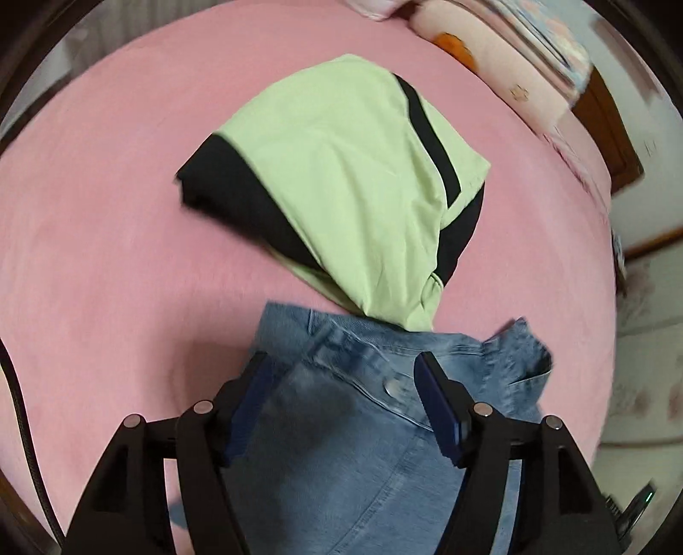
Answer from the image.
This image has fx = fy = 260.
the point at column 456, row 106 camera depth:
0.461 metres
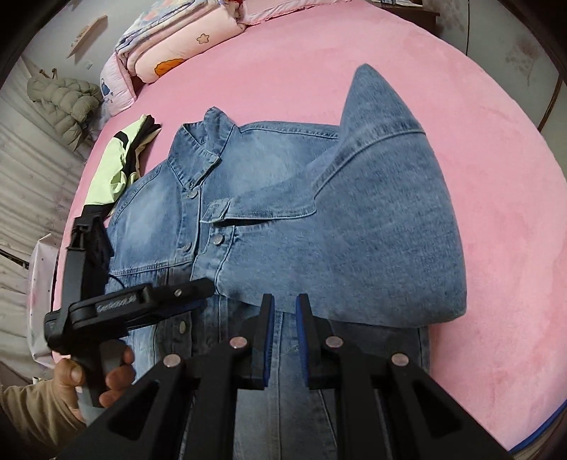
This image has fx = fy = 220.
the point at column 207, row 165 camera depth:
0.340 metres
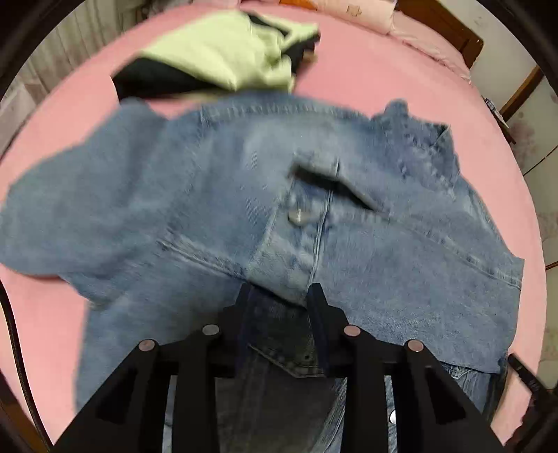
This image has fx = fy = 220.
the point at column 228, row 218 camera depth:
0.140 metres
